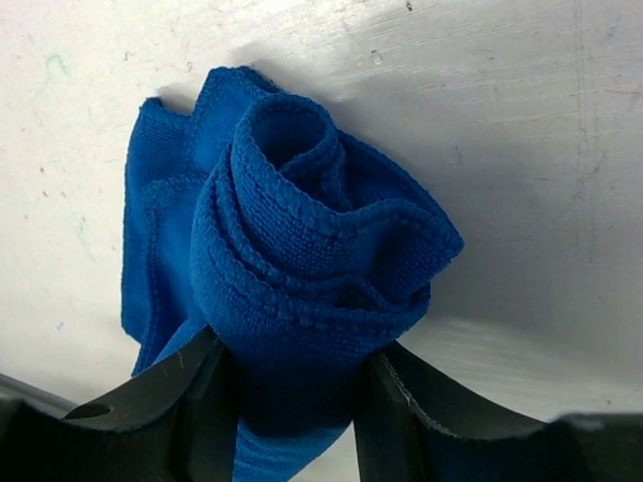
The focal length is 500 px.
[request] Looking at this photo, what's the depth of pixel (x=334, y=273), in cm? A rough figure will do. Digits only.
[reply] 11
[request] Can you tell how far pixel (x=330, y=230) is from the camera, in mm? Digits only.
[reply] 101
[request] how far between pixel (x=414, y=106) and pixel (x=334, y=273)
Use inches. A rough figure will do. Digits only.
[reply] 2
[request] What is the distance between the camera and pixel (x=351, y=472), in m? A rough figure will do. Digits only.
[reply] 0.22
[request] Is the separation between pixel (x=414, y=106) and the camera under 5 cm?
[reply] Nope
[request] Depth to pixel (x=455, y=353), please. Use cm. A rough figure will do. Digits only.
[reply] 16
